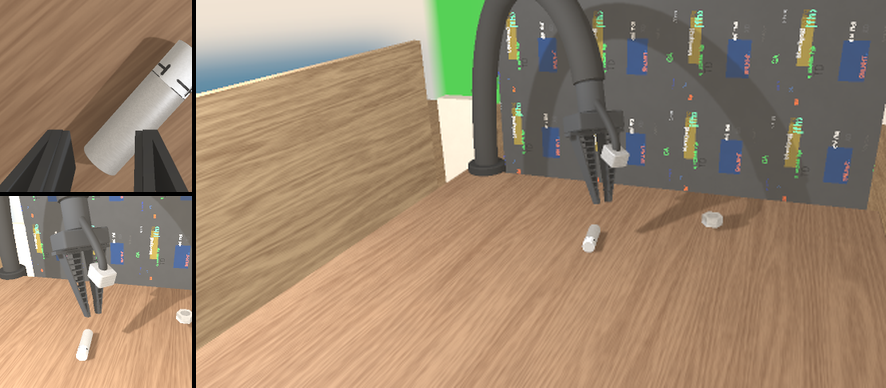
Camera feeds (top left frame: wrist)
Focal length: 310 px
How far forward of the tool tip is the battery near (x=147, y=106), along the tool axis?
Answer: In the gripper's forward direction, the gap from the tips to the battery near (x=147, y=106) measures 5.2 centimetres.
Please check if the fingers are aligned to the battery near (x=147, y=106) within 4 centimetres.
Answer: Yes.
